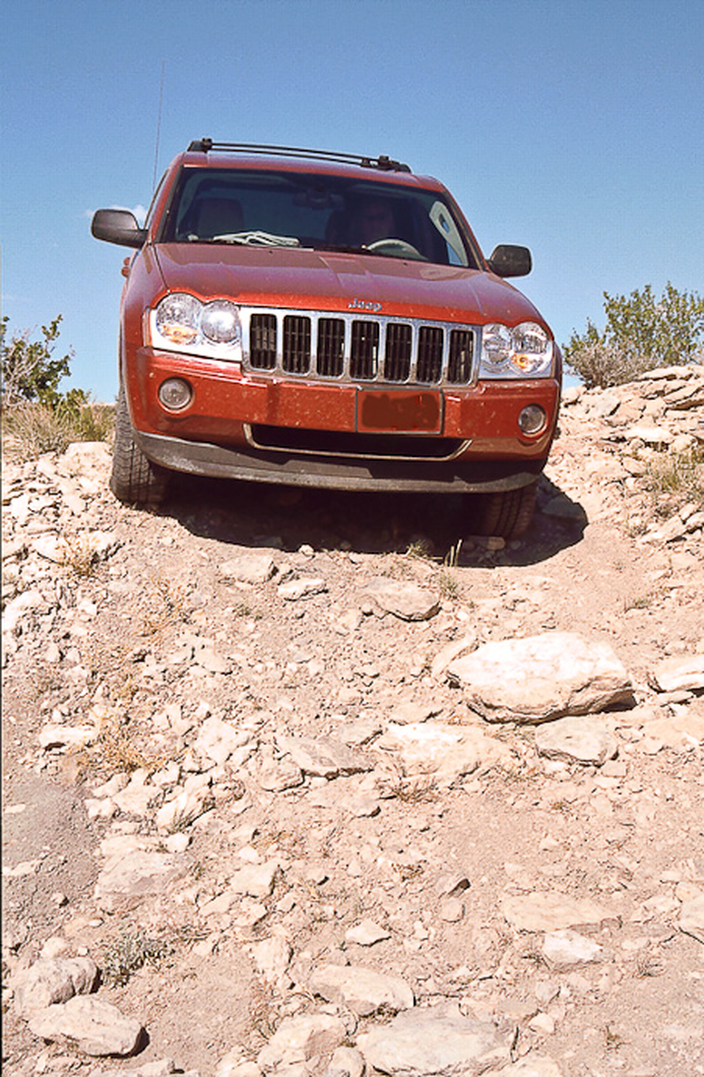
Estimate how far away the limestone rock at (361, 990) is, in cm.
321.3
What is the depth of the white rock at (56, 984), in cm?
326.0
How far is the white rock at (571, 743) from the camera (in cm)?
443.0
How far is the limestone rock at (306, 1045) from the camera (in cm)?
302.0
